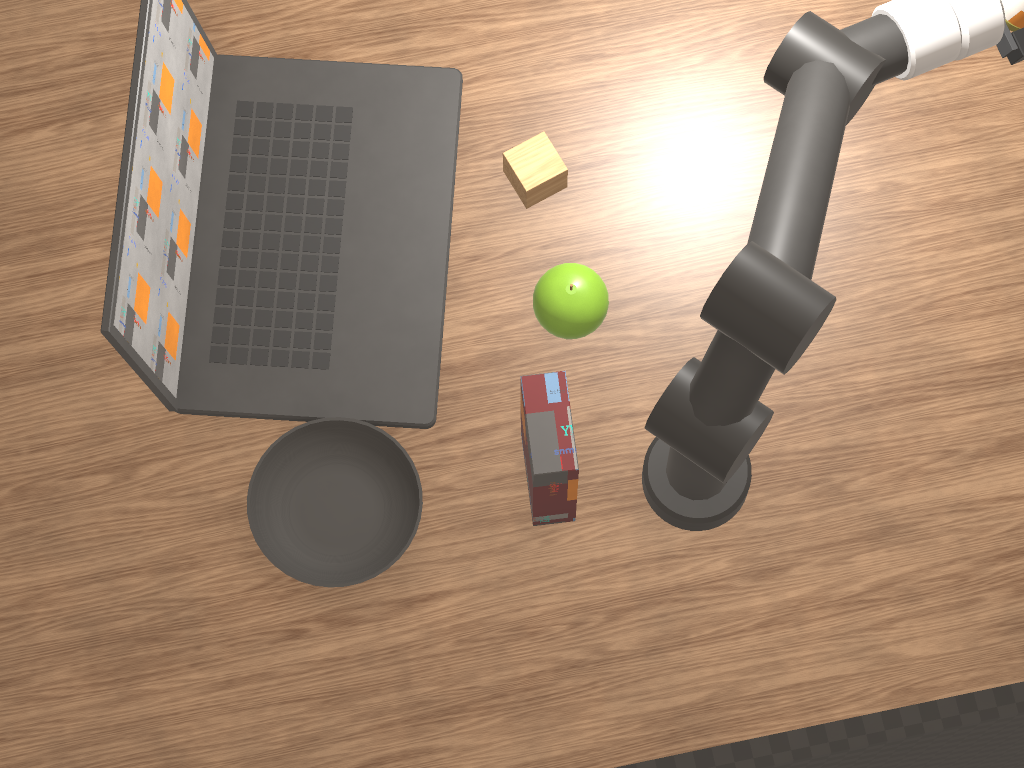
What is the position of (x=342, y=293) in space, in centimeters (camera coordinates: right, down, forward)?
(-15.8, -8.4, 235.8)

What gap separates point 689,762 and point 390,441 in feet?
2.259

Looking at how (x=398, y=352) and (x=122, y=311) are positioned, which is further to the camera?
(x=398, y=352)

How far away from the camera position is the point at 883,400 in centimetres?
233.5

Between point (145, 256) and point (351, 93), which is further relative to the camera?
point (351, 93)

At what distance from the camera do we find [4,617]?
2.279 metres

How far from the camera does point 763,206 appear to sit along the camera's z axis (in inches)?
82.28

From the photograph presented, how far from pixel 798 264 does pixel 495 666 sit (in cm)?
48.4

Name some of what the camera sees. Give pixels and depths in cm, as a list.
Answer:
- laptop [282, 230]: 237.7 cm
- box [549, 448]: 214.4 cm

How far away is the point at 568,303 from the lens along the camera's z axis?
7.544ft

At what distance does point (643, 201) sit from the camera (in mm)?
2397

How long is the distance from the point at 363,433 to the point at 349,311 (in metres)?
0.123

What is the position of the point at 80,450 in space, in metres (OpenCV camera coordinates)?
(-0.396, 0.061, 2.326)

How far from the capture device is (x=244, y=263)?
236.7cm

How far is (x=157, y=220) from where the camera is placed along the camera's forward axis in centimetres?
224.8

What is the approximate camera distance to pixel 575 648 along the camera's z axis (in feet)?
7.436

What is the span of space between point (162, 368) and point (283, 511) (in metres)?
0.170

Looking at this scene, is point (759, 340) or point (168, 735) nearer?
point (759, 340)
